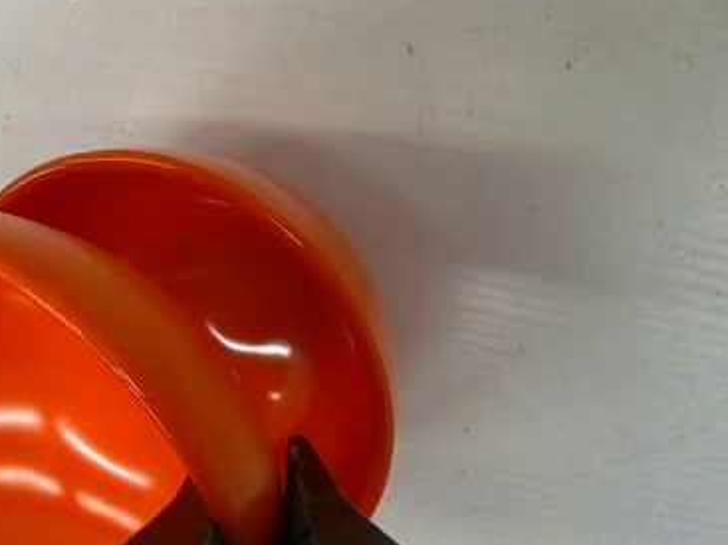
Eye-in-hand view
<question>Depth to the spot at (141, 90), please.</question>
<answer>0.209 metres.</answer>
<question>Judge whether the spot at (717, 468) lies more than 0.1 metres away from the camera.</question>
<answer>Yes.</answer>
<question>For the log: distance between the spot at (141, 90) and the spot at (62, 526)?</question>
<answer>0.115 metres.</answer>
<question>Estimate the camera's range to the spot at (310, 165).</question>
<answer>0.204 metres.</answer>
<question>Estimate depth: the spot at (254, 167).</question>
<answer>0.209 metres.</answer>
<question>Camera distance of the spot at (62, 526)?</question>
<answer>0.164 metres.</answer>
